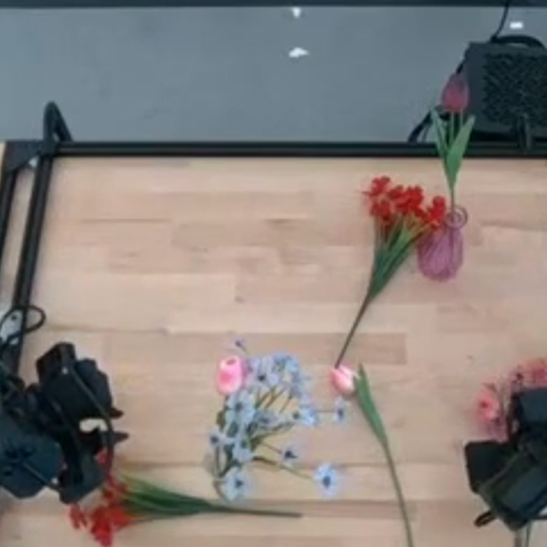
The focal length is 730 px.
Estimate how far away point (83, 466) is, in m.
0.773
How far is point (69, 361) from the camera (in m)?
0.793
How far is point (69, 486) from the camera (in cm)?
77.2
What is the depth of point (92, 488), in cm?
76.6
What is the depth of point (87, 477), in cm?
76.7
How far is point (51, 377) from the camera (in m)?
0.846
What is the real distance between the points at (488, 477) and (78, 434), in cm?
47.6
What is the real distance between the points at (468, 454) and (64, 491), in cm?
46.5
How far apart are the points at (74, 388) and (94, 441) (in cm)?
7.4
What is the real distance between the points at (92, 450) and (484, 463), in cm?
45.4
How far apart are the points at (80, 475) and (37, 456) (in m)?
0.095
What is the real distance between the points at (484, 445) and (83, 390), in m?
0.471
